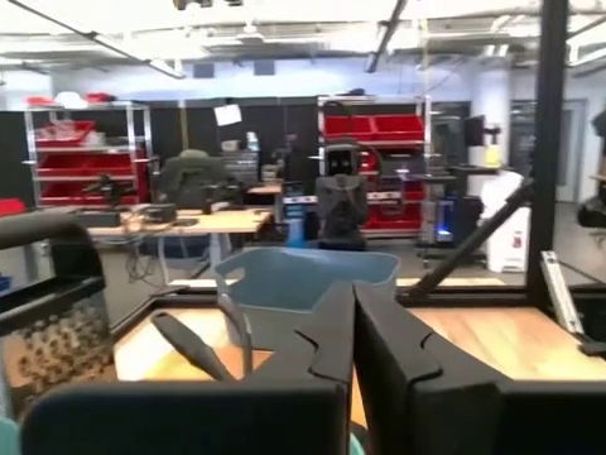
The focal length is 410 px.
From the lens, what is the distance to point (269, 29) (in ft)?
14.736

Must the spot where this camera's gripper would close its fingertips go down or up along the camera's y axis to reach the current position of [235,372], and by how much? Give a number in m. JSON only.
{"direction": "down", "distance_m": 0.169}

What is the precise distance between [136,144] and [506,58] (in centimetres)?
419.0

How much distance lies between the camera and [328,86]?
15.479 feet

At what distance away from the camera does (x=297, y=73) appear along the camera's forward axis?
4.731 m

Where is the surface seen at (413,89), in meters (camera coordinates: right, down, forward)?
(1.265, -1.579, 4.632)

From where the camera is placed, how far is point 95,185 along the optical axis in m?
2.678

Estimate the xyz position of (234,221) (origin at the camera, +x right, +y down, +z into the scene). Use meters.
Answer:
(-0.377, -0.031, 2.272)

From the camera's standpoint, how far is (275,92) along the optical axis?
475.7 cm

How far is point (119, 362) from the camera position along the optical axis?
0.578m

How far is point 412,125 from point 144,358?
3.612 m

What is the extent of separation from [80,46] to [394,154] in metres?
3.639

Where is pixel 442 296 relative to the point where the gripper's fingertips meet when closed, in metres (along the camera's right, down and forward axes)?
(0.251, 0.110, 0.655)

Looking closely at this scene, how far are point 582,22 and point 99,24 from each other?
478.4 cm

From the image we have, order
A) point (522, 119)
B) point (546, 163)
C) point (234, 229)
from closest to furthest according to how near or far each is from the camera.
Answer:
point (546, 163) → point (234, 229) → point (522, 119)

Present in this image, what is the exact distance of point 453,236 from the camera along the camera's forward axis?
3.703m

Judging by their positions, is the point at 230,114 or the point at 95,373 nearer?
the point at 95,373

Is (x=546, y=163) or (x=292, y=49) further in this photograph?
(x=292, y=49)

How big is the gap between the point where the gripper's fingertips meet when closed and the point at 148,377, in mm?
510

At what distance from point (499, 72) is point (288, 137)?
7.941 ft

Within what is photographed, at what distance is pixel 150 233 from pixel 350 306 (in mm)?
2139

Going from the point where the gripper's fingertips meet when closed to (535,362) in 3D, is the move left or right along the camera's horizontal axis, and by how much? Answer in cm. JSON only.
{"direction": "right", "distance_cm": 30.6}

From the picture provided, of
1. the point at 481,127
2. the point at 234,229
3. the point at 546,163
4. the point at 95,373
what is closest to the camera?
the point at 95,373

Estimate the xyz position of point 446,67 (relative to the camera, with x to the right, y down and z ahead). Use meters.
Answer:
(1.624, -1.807, 4.570)

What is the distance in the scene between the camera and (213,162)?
2.985 metres

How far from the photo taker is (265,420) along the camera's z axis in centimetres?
3.6

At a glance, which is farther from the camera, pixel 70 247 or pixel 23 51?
pixel 23 51
